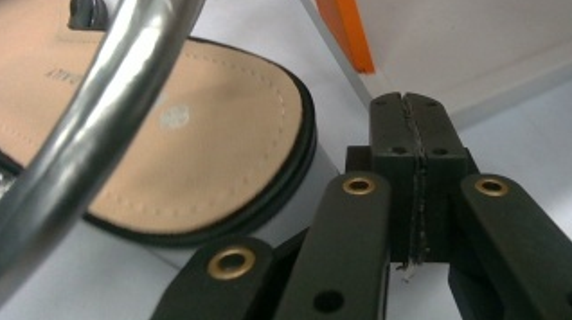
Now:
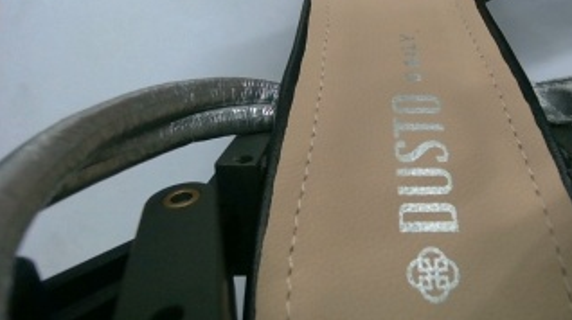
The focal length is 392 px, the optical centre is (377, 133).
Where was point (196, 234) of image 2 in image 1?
on the gripper
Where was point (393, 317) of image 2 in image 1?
out of view
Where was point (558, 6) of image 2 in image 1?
hidden
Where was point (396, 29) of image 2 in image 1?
out of view
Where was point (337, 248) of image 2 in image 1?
out of view
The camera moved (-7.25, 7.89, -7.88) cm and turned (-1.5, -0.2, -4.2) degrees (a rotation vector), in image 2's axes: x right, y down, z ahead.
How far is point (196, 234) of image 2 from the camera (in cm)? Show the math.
Same point in image 1: it moves with the camera, so can't triangulate
Estimated depth ≈ 6.1 cm
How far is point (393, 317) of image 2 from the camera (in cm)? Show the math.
Same point in image 1: out of view, so can't triangulate
Estimated depth ≈ 5.7 cm
